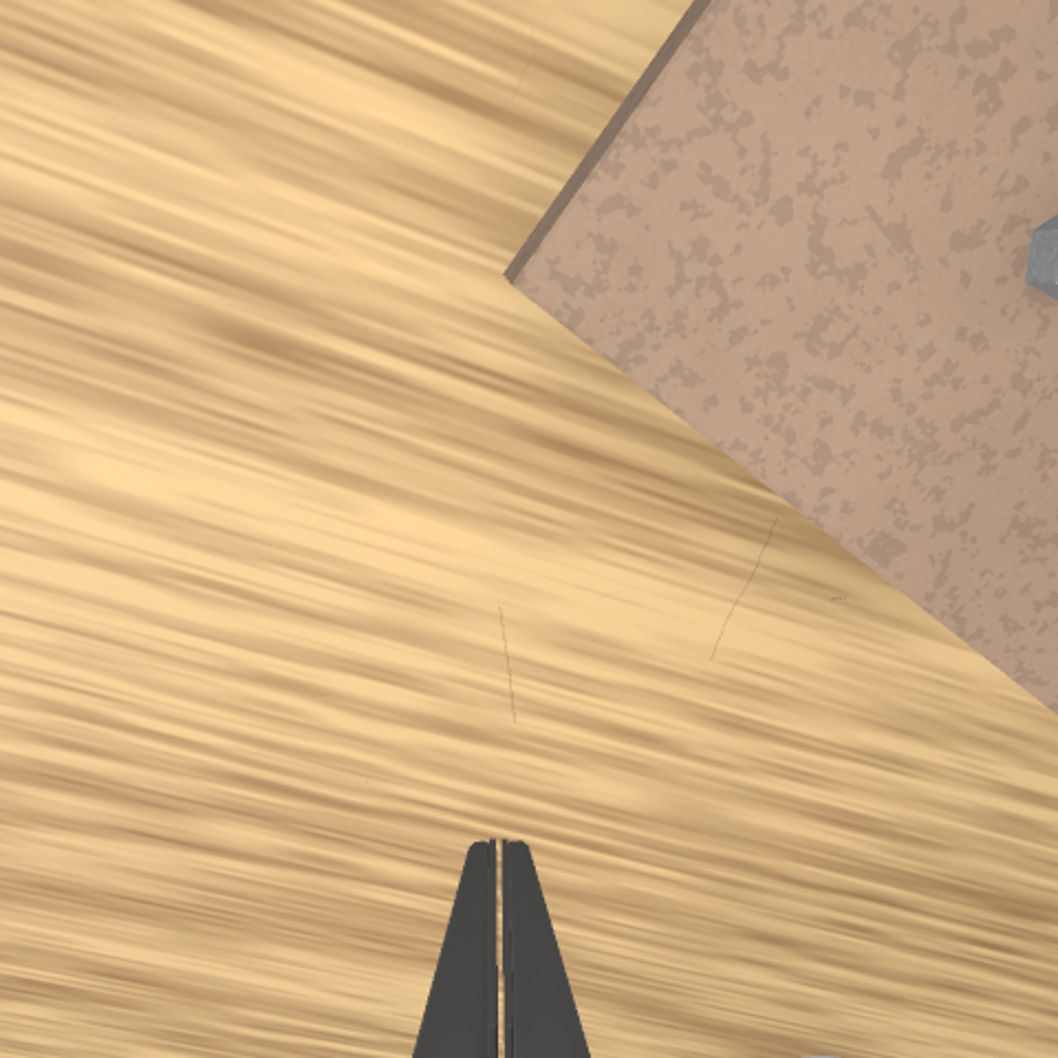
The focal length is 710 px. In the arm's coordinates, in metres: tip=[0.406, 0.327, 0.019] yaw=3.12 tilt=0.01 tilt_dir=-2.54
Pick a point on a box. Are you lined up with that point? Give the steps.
Box: at (904, 309)
Where the gripper would land: (493, 594)
Offset right in the picture: about 0.066 m
Offset up in the picture: about 0.078 m
Picture right, in the arm's axes = (cos(yaw), sin(yaw)) = (cos(3.12), sin(3.12)) = (-1.000, 0.022)
Picture up, in the arm's axes = (-sin(yaw), cos(yaw)) = (-0.022, -1.000)
Move = offset right * picture right + offset up * picture up = 0.066 * (-1.000, 0.022) + 0.078 * (-0.022, -1.000) = (-0.068, -0.077) m
New position = tip + move = (0.406, 0.327) + (-0.068, -0.077) = (0.338, 0.250) m
Distance to move = sqrt((-0.068)^2 + (-0.077)^2) = 0.103 m
Lined up (within 0.02 m)? 0.103 >= 0.02, so no
